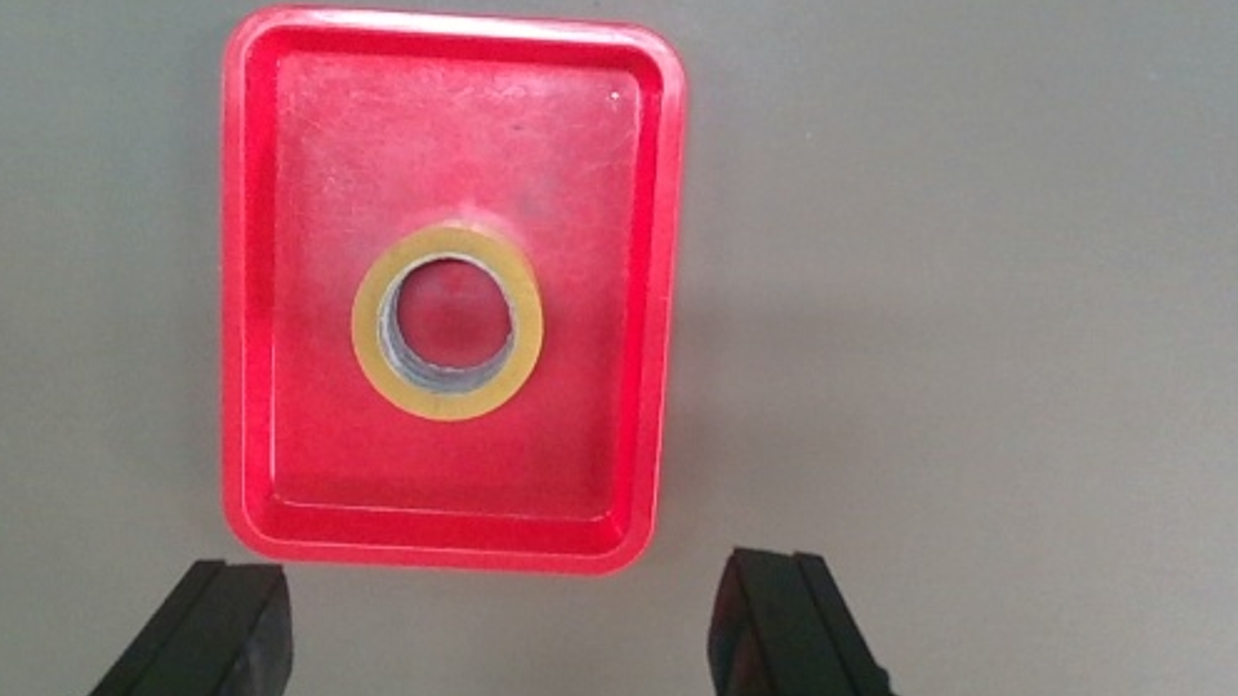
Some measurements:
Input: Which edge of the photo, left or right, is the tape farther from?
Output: Right
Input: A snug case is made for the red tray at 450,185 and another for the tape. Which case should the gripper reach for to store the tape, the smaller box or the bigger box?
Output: The smaller box
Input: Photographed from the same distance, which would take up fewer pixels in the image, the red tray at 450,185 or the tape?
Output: The tape
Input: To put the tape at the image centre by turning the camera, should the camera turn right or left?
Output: Left
